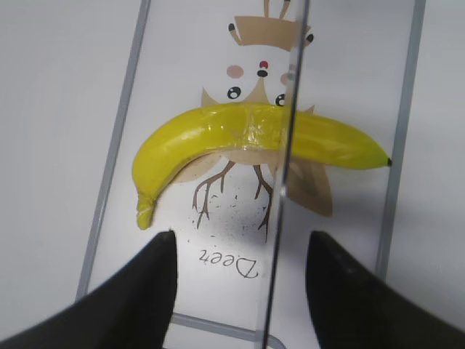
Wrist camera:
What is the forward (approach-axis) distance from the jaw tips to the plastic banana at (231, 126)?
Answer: About 14 centimeters.
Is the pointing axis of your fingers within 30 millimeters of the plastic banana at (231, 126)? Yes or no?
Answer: Yes.
